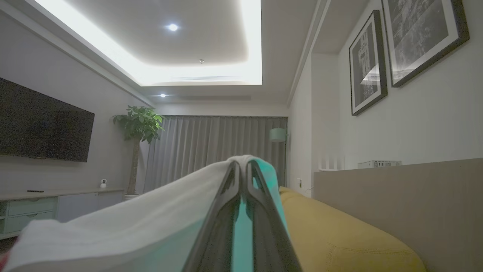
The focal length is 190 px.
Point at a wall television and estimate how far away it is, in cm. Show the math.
Location: (42, 124)
Endpoints: (42, 159), (47, 95)
Apparent size = √((47 - 42)² + (159 - 95)²) = 64 px
Physical size ≈ 74.8 cm
Distance = focal length × physical size / apparent size = 190 × 74.8 / 64 = 222.1 cm
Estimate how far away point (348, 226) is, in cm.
62.5
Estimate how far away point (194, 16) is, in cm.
208.1
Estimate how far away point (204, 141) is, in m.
4.118
